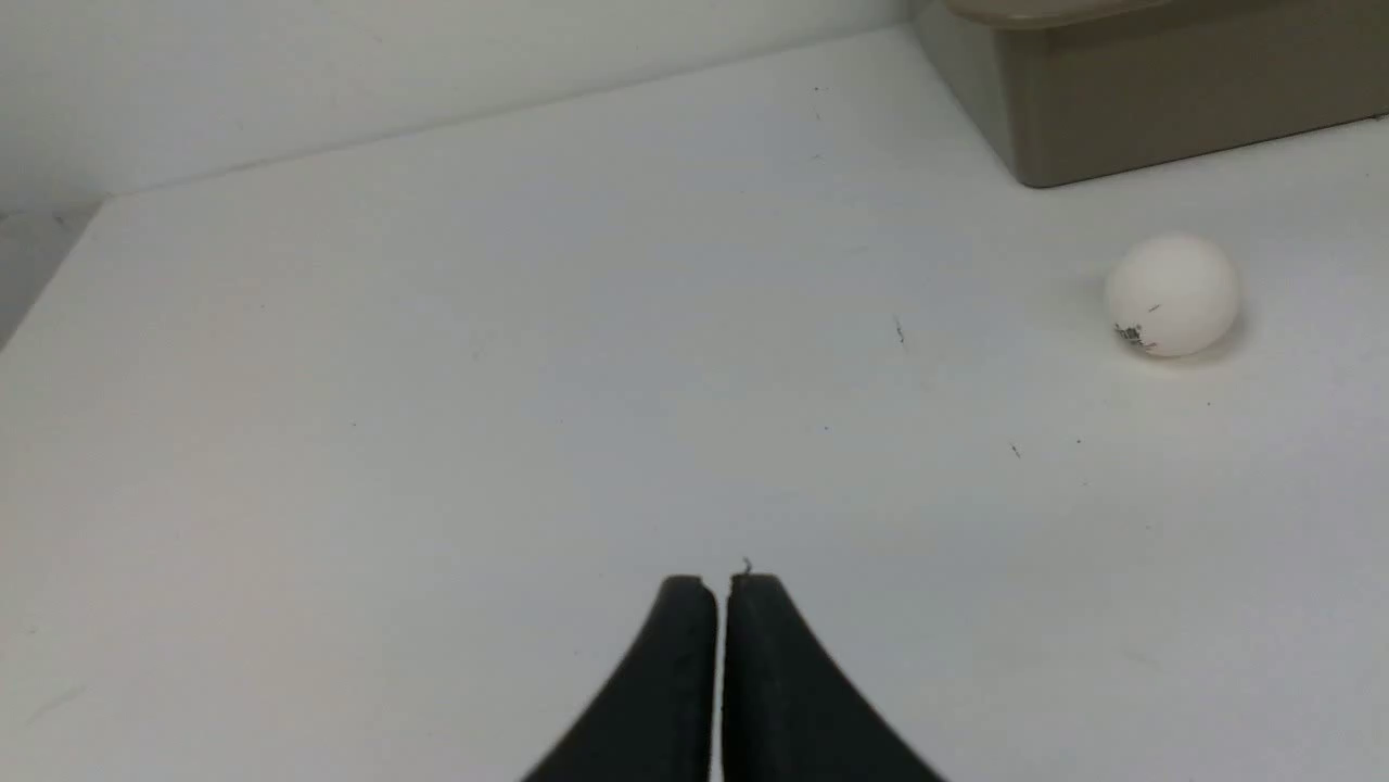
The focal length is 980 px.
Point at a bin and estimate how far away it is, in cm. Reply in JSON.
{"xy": [1173, 97], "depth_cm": 36.8}
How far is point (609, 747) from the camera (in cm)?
7.8
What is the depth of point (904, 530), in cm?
28.9
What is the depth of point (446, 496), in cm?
33.0
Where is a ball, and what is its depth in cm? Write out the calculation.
Position in the image: (1173, 297)
Edges: (1152, 239), (1195, 353)
Size in pixels = √((1195 − 1152)² + (353 − 239)²) = 122 px
Actual size ≈ 3.9 cm
Depth = focal length × actual size / size in pixels = 980 × 3.9 / 122 = 31.3 cm
